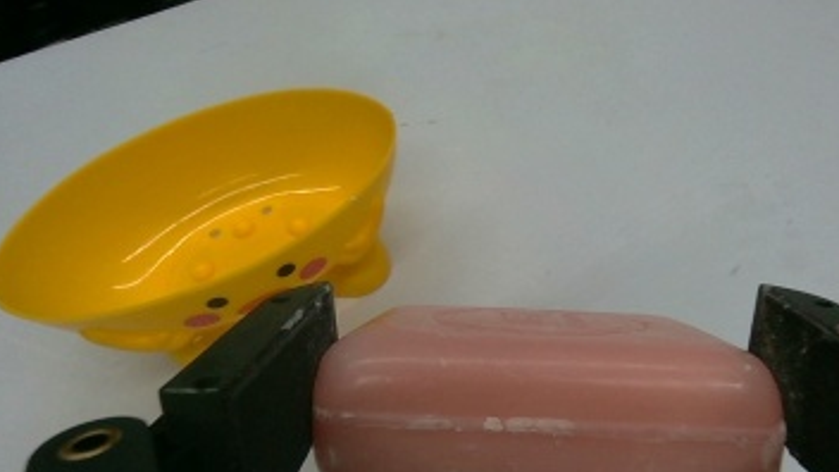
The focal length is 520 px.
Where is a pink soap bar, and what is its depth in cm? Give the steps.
Position in the image: (504, 408)
Opposite edges: (315, 402), (779, 419)
Apparent size = √((779 - 315)² + (419 - 402)²) = 464 px
Actual size ≈ 6.8 cm
Distance = focal length · actual size / apparent size = 520 · 6.8 / 464 = 7.6 cm
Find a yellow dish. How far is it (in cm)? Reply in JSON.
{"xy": [222, 213], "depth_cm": 19.3}
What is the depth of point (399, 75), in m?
0.27
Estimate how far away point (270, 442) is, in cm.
7.1
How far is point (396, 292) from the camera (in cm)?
20.3
